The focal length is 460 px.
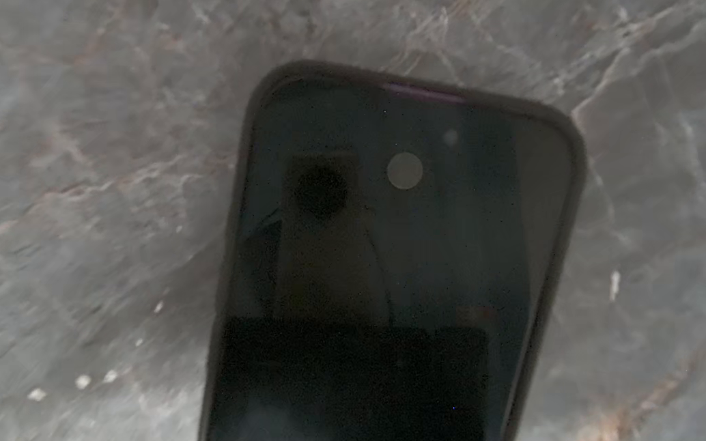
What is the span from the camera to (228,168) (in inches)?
4.37

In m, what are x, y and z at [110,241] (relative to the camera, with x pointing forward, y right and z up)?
(0.109, -0.061, -0.005)

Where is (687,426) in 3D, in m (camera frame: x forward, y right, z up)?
(0.123, 0.085, -0.050)

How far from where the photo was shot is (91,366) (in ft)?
0.36

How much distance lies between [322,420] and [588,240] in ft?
0.25

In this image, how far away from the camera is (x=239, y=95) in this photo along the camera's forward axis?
0.364ft

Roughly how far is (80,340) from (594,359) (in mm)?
132

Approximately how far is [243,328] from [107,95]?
0.06 meters

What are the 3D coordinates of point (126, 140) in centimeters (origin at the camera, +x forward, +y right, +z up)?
(10.9, -5.5, 1.8)

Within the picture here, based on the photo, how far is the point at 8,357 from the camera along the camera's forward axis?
0.11 metres

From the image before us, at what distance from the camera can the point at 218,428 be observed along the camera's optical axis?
107 mm

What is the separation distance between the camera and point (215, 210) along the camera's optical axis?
0.364ft

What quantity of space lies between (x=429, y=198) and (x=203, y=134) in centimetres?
5.5

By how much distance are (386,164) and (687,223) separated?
75mm

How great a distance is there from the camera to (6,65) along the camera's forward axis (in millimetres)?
106

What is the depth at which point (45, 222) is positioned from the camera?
10.8 cm

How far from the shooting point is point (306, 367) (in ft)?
0.35

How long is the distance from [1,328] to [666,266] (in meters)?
0.17
